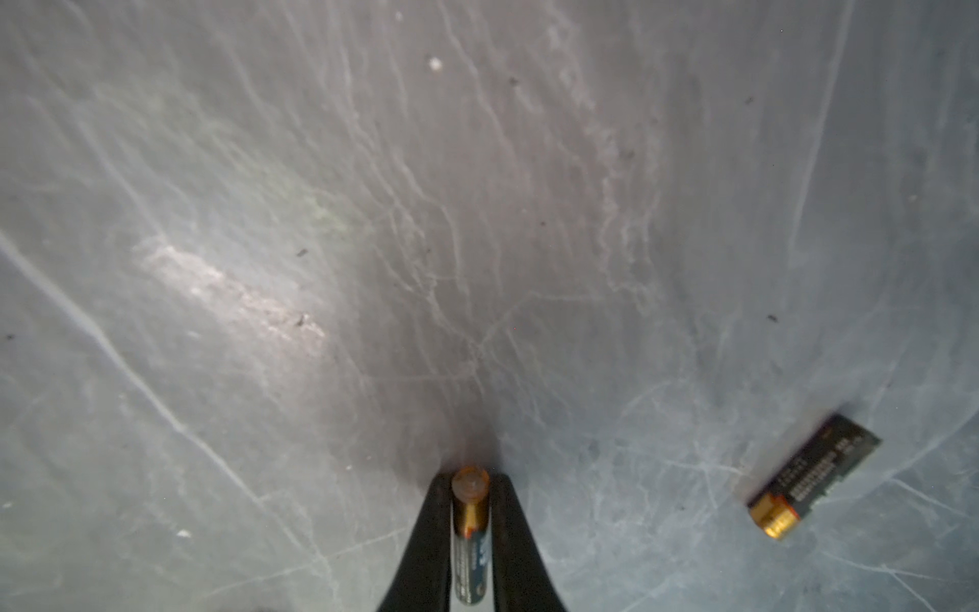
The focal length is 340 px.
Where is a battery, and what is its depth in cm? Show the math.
Location: (841, 442)
Edges: (758, 525), (859, 425)
Span in the image = sqrt((859 - 758)^2 + (525 - 425)^2) = 142 px
True span: about 4.3 cm
Depth = focal length * true span / span in the image = 340 * 4.3 / 142 = 10.3 cm
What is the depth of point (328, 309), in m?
0.072
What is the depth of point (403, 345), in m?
0.078
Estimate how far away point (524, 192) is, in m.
0.069
